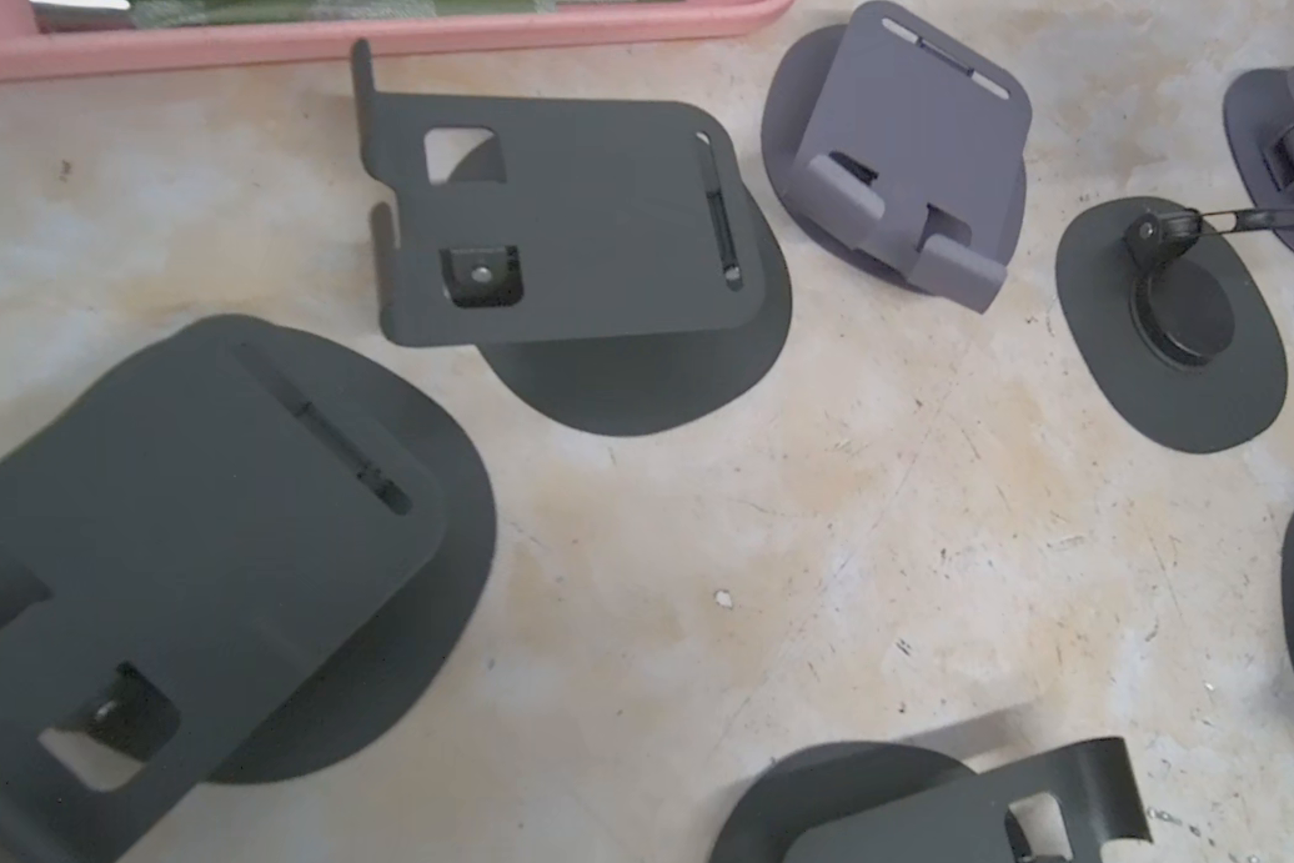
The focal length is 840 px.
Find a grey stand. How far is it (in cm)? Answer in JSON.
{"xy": [215, 532], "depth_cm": 14.3}
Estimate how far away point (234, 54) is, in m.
0.18
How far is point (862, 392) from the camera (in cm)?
21.5
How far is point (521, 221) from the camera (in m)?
0.18
